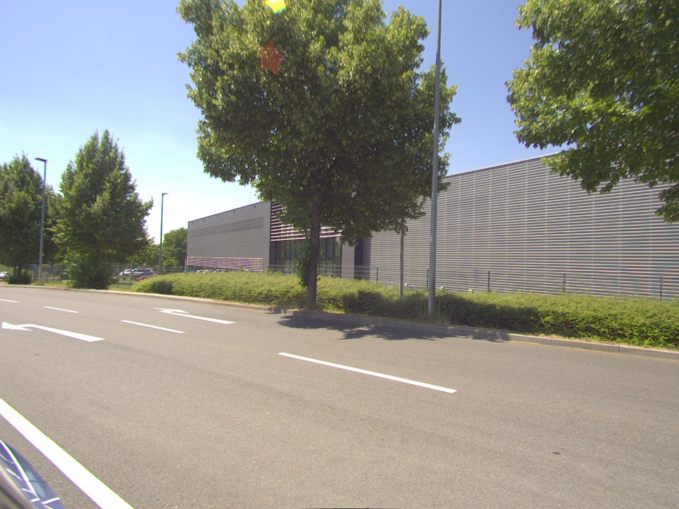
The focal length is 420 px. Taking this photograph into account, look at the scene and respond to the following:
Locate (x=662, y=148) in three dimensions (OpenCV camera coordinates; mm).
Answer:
(5922, -1888, 7569)

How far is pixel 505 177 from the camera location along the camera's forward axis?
25.2 metres

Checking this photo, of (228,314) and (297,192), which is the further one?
(297,192)

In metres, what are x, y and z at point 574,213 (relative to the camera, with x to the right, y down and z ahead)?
(12.15, -2.07, 21.50)

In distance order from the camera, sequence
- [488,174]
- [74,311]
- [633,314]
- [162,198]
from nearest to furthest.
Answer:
[633,314] → [74,311] → [488,174] → [162,198]

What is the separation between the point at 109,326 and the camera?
994 cm

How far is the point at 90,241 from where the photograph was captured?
24.5m

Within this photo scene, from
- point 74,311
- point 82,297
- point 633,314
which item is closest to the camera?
point 633,314

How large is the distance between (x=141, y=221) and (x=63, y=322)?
16476 mm

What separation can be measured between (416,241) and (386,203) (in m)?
17.6

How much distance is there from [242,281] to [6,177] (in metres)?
26.5

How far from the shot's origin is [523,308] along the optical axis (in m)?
12.0

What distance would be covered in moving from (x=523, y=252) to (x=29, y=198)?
36.4m

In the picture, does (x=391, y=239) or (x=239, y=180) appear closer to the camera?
(x=239, y=180)

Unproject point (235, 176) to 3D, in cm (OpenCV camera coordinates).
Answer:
(-346, -253, 1424)

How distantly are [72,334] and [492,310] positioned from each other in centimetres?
1060

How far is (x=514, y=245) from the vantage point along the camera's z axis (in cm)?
2443

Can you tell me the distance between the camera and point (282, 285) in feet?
63.3

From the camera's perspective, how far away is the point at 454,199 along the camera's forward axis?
28497mm

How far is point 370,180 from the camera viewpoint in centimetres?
1146

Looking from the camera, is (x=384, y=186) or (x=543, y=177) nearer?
(x=384, y=186)

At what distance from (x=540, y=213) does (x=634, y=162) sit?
53.0 ft

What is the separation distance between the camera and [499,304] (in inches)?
499
